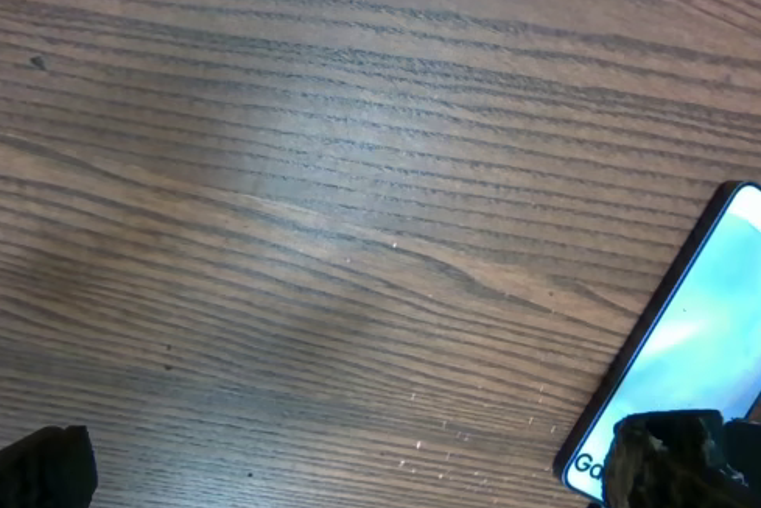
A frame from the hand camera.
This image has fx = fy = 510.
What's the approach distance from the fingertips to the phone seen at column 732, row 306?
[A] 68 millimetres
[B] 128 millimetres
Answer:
B
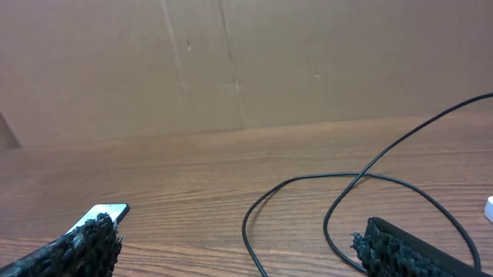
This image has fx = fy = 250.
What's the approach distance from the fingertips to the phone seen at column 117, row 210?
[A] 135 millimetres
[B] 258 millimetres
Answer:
B
